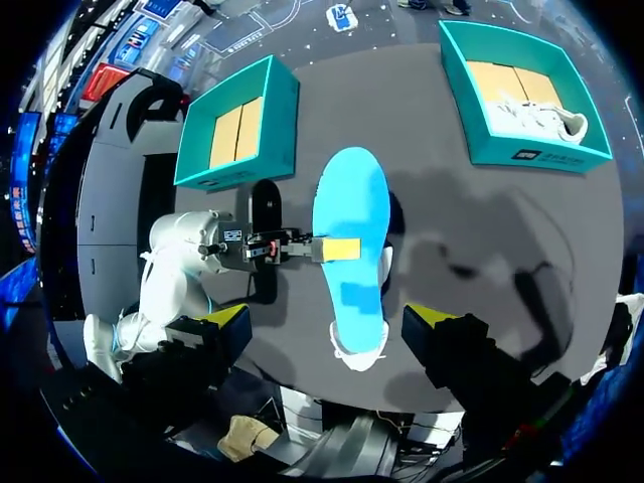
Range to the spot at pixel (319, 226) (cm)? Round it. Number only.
24

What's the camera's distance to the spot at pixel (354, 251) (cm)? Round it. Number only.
23

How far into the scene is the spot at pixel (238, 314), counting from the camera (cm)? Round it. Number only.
9

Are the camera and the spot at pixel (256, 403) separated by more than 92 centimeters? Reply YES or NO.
YES

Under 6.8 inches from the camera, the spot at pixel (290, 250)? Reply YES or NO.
NO

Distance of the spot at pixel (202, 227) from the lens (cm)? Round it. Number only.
26

